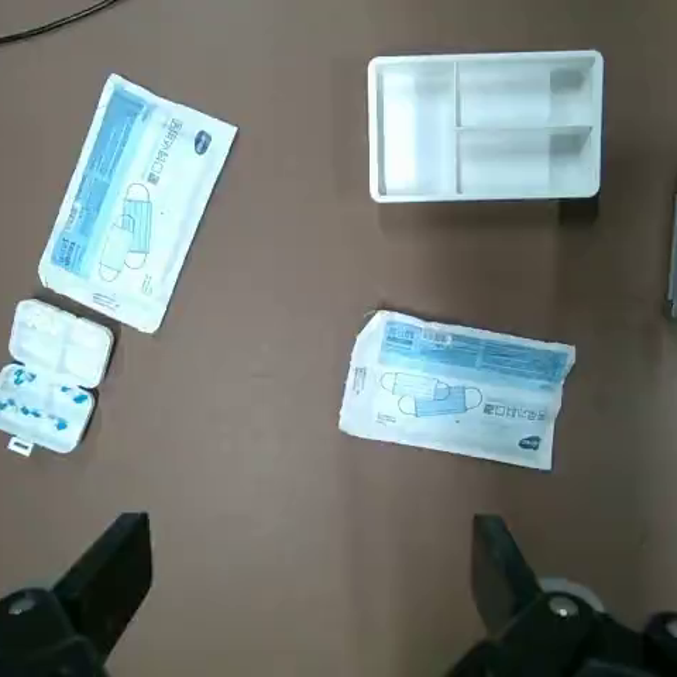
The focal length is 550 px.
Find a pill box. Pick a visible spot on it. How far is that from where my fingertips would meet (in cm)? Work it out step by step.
Where the fingertips would meet: at (314, 523), depth ~ 15.6 cm
Pill box: at (41, 401), depth ~ 62.1 cm
Ahead = object depth - fingertip depth = 62.1 - 15.6 = 46.5 cm
Right of the fingertips ~ -33.7 cm
Down from the fingertips ~ 1.2 cm
Total distance = sqrt(ahead**2 + right**2 + down**2) = sqrt(46.5**2 + (-33.7)**2 + 1.2**2) = 57.4 cm
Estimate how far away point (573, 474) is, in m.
0.63
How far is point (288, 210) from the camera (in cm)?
60.1
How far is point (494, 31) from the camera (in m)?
0.57
